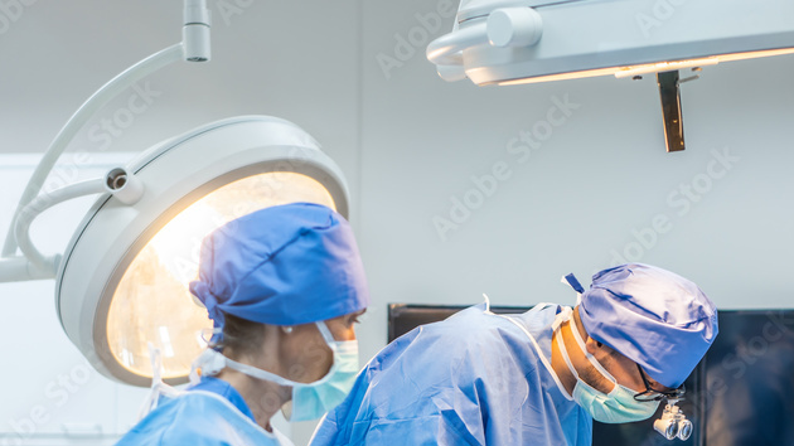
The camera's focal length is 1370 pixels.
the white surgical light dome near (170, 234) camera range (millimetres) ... 2257
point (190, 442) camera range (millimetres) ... 1820
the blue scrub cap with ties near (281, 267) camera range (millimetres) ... 1935
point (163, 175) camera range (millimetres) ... 2154
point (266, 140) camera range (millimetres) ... 2174
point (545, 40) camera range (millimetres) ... 1977
